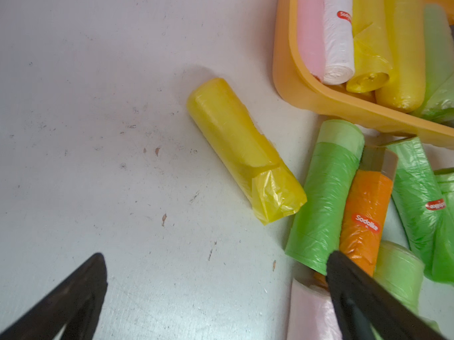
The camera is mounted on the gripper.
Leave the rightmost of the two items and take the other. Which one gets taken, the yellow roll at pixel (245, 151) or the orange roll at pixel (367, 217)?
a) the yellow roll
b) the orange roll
a

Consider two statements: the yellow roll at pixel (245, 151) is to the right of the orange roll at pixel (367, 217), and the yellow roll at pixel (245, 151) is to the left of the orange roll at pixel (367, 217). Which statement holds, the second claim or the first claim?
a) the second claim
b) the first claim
a

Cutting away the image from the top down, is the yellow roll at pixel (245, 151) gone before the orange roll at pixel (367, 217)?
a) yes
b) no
a

